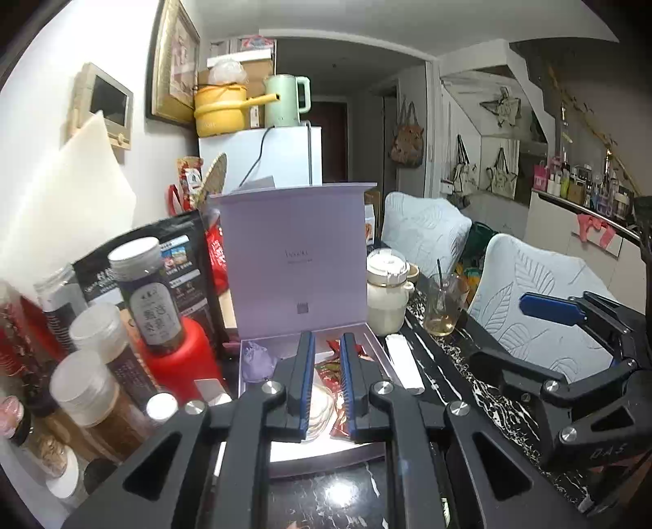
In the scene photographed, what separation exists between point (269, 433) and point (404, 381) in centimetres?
33.3

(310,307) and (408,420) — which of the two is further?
(310,307)

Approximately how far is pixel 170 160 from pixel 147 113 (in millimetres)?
247

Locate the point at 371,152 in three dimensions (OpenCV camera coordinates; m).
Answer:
(0.633, -1.677, 3.092)

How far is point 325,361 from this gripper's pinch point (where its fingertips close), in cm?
30.0

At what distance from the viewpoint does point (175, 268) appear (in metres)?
0.308

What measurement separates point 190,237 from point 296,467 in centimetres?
33.7

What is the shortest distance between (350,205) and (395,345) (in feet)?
0.829

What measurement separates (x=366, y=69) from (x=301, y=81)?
1.681 m

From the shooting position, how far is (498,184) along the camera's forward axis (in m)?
1.885

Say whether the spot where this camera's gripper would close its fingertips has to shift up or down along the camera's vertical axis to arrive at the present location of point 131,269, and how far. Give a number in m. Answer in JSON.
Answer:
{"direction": "up", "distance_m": 0.039}

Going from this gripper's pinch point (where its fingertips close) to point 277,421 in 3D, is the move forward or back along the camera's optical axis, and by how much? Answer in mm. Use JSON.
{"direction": "back", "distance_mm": 63}

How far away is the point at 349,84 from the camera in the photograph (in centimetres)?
243.2

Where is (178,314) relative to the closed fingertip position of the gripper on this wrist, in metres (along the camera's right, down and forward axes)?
(-0.159, 0.008, 0.105)

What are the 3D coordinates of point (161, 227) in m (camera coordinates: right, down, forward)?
(-0.228, -0.067, 0.292)

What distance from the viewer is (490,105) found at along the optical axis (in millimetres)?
1546

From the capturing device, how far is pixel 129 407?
0.429 ft

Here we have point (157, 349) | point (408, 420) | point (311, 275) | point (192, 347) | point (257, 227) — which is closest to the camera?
point (408, 420)

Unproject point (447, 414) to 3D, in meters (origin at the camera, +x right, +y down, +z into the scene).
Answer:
(0.038, 0.044, 0.062)

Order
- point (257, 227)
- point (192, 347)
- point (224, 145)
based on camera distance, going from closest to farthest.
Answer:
point (192, 347), point (257, 227), point (224, 145)

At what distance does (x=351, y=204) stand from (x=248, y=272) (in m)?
0.186

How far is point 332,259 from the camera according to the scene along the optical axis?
384 mm

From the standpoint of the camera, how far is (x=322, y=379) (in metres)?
0.374

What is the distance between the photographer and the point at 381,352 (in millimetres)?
372

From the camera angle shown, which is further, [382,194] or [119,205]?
[382,194]

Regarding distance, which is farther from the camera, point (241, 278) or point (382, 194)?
point (382, 194)

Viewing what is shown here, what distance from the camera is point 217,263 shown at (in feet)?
1.520
